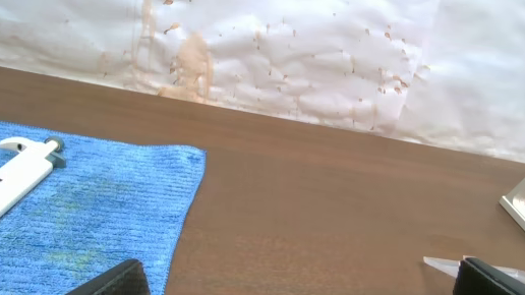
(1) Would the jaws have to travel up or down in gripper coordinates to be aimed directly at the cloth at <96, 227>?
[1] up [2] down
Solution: 2
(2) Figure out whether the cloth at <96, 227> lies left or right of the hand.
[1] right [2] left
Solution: 2
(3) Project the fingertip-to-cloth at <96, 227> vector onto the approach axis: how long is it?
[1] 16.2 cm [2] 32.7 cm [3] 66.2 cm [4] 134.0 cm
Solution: 1
